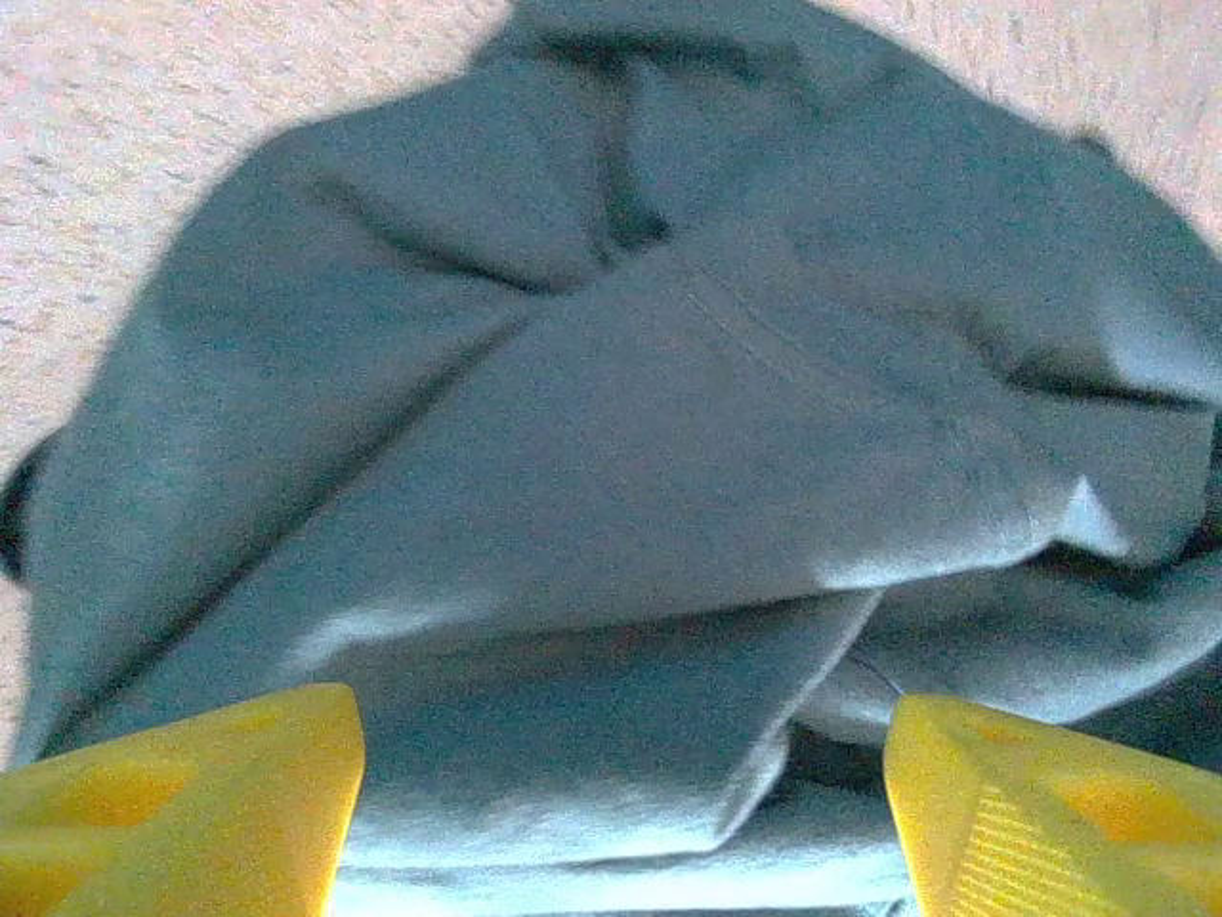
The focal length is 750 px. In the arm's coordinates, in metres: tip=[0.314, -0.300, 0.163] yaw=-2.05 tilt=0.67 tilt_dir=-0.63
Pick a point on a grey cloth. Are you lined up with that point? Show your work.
Grey cloth: at (673, 390)
Going straight down, the gripper lands at: (586, 678)
Error right in the picture ≈ 0.018 m
Error up in the picture ≈ 0.061 m
Picture right, in the arm's axes = (cos(yaw), sin(yaw)) = (cos(-2.05), sin(-2.05)) = (-0.461, -0.887)
Picture up, in the arm's axes = (-sin(yaw), cos(yaw)) = (0.887, -0.461)
Move = error right * picture right + error up * picture up = 0.018 * (-0.461, -0.887) + 0.061 * (0.887, -0.461) = (0.046, -0.044) m
Target = tip + move = (0.314, -0.300) + (0.046, -0.044) = (0.360, -0.344) m
Distance to move = sqrt(0.046^2 + (-0.044)^2) = 0.064 m
Lined up (within 0.02 m)? 0.064 >= 0.02, so no
